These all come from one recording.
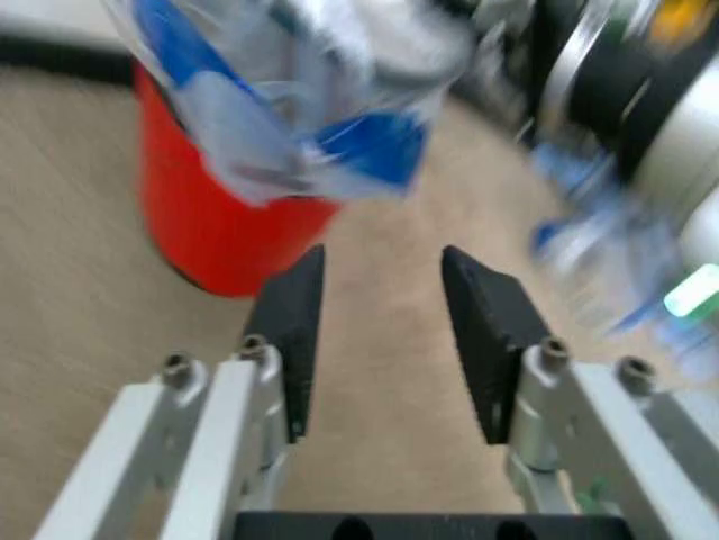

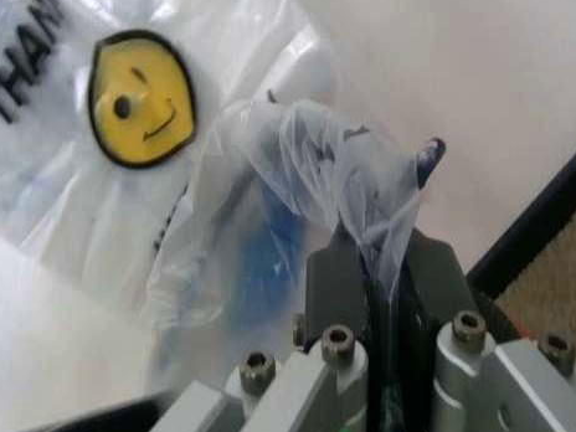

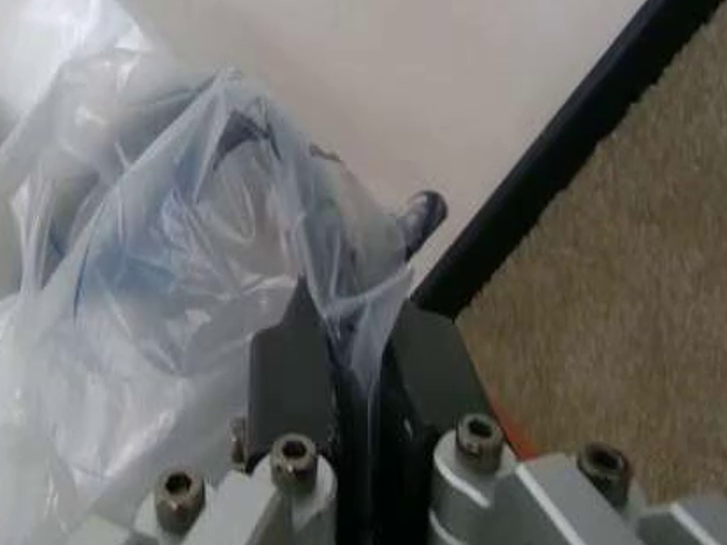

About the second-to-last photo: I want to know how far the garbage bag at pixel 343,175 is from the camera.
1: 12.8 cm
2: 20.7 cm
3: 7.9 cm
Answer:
1
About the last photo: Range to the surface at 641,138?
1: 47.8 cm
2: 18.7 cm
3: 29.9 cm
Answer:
1
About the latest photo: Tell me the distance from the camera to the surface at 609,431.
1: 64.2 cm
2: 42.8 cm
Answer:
2
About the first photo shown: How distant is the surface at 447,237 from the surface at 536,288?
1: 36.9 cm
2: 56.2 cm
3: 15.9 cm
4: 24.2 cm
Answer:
4
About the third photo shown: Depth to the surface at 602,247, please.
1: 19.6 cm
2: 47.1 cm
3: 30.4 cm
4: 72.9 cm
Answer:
2
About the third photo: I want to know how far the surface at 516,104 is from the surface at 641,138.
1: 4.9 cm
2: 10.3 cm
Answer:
2
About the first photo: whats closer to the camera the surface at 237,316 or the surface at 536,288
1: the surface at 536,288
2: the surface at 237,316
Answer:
2
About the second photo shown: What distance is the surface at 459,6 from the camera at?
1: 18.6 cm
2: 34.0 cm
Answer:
2
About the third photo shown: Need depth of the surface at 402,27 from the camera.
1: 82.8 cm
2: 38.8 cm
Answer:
2
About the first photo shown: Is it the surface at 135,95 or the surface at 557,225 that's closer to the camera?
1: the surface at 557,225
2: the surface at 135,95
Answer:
2
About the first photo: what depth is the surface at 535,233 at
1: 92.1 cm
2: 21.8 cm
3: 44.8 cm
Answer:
1
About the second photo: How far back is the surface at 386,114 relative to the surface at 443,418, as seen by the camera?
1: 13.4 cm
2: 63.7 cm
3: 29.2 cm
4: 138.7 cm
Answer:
3
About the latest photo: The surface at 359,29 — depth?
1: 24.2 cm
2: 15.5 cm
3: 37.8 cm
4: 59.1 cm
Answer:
3
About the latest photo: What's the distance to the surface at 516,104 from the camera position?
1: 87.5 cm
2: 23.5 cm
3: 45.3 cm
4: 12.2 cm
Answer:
3
